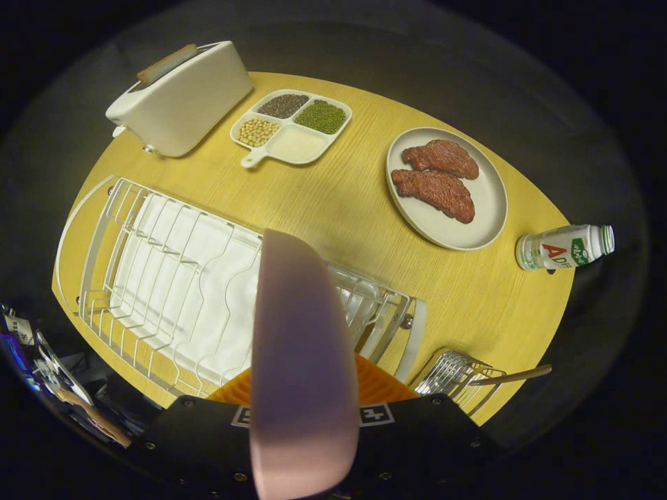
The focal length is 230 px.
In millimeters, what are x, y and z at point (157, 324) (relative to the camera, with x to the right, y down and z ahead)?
(-251, 121, 238)

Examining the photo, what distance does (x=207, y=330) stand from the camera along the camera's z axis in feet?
0.795

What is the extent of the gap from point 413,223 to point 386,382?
8.52 inches

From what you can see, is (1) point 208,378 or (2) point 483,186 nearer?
(1) point 208,378

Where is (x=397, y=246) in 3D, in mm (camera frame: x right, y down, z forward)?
(79, -5, 276)

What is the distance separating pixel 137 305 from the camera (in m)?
0.239

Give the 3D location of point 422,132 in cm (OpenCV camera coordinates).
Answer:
(13.7, -20.1, 28.1)

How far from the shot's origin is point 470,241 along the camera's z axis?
0.272m

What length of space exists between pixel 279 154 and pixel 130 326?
0.378 m

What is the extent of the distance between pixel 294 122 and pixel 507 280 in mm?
421

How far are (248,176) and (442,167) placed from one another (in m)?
0.273

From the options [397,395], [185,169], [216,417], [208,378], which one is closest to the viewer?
[216,417]

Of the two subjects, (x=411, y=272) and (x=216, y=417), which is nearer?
(x=216, y=417)

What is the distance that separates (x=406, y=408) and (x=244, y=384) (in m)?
0.075

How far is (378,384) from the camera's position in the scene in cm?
8.8

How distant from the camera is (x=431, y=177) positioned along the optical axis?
0.272m

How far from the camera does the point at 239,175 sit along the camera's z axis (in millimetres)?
286

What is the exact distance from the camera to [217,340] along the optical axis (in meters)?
0.240

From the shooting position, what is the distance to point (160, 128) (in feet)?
0.645

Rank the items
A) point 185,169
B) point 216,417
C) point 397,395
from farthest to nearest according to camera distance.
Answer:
point 185,169
point 397,395
point 216,417

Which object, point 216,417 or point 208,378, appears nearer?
point 216,417

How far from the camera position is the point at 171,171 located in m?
0.286

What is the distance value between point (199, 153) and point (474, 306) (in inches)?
19.46
